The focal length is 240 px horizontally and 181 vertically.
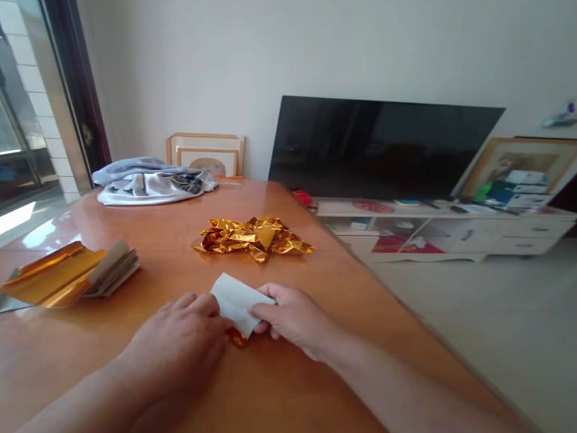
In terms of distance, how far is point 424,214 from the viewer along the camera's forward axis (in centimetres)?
172.7

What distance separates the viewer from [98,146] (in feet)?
3.573

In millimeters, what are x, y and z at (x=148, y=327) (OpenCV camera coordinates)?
(-154, 165, 245)

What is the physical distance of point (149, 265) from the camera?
444mm

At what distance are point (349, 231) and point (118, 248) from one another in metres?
1.538

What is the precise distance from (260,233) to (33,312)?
1.422 feet

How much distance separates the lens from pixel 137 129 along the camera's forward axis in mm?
1351

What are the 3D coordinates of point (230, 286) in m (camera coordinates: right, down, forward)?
(-0.092, 0.147, 0.377)

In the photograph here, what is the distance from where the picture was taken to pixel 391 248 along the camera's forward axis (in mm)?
1932

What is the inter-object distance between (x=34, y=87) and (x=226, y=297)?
1.520 m

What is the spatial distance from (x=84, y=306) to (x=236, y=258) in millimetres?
295

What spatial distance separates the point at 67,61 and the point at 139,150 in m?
0.663

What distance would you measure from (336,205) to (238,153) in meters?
0.783

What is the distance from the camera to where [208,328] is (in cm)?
25.8

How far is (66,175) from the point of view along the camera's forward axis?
3.775 ft

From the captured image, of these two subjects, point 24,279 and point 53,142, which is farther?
point 53,142

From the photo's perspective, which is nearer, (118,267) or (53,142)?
(118,267)

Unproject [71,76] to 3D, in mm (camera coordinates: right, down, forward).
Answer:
(-943, -825, 857)

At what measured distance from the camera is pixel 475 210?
1.976m

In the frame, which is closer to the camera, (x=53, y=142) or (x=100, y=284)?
(x=100, y=284)

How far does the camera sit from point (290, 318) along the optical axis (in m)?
0.296
